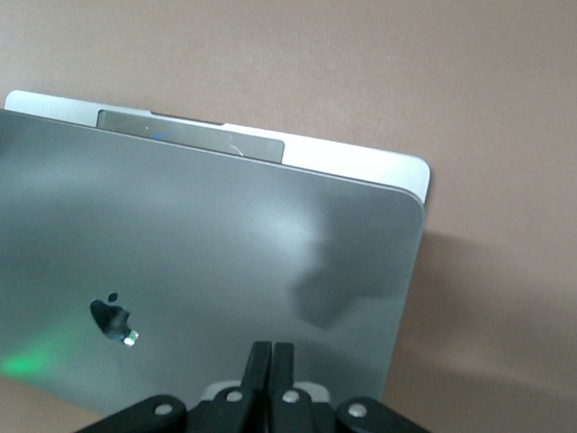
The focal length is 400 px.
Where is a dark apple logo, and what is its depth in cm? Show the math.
Pixel: (110, 312)
Edges: (104, 302), (126, 345)
Apparent size = sqrt((126 - 104)^2 + (345 - 302)^2) = 48 px
Real size: about 2.1 cm
Distance = focal length * real size / apparent size = 400 * 2.1 / 48 = 17.5 cm
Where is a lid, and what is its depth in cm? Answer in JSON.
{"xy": [194, 238], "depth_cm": 16.1}
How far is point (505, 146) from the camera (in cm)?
21.6
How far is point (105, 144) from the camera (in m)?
0.172
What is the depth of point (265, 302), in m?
0.155
